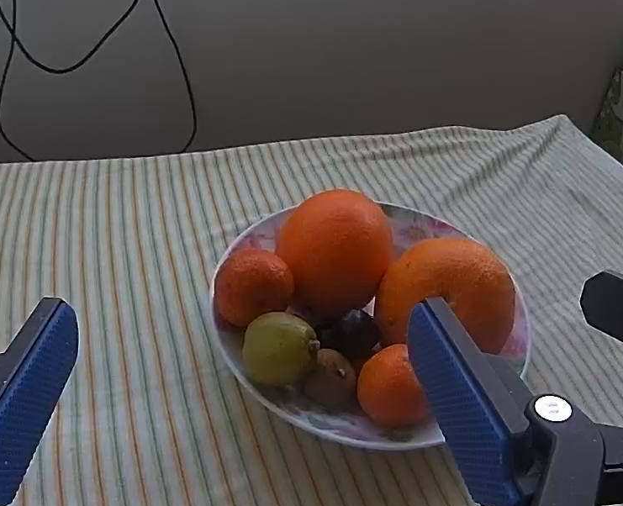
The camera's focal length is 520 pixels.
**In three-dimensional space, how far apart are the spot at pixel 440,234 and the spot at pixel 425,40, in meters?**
0.420 m

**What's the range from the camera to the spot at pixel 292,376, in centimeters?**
22.6 cm

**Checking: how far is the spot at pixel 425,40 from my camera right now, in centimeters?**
64.6 cm

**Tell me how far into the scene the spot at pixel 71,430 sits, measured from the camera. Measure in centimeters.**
22.6 cm

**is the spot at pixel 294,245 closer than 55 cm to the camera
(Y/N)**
Y

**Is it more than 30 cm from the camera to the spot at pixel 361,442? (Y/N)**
N

